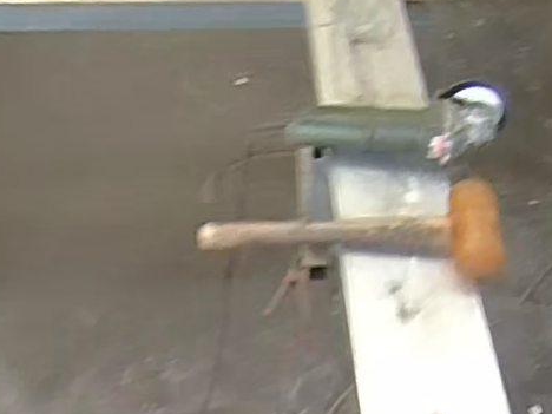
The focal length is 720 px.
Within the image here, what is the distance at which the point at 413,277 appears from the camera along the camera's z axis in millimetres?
815

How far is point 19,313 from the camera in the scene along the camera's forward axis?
5.025 ft

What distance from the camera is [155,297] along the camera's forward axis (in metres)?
1.593

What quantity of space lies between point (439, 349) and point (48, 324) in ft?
3.245

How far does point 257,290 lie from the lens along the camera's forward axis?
48.47 inches

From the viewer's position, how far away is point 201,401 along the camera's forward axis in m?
1.287

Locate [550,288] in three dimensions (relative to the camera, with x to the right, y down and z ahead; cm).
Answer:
(59.7, 17.7, 150.4)

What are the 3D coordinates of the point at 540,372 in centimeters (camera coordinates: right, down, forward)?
(51.8, 32.3, 134.8)

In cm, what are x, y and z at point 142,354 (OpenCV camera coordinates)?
(-25.8, 29.3, 146.5)

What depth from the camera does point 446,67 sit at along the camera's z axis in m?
2.033

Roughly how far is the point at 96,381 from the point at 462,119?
2.839 ft

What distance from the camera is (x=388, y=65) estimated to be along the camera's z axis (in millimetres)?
1019

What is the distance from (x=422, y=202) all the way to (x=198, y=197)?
88.3 centimetres

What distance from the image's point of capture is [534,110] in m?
1.888

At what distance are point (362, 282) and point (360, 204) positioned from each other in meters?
0.124

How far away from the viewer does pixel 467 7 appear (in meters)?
2.171

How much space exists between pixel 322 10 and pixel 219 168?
0.688m
